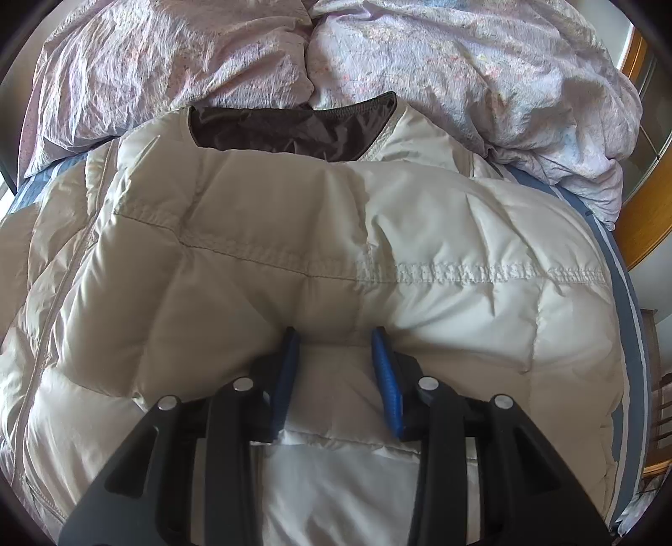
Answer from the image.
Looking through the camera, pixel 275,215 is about 4.6 inches away.
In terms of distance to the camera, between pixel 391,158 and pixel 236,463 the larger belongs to pixel 391,158.
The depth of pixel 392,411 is 3.1 inches.
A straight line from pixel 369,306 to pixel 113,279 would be 4.3 inches long.
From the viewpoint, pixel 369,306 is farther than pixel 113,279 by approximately 2.1 inches.
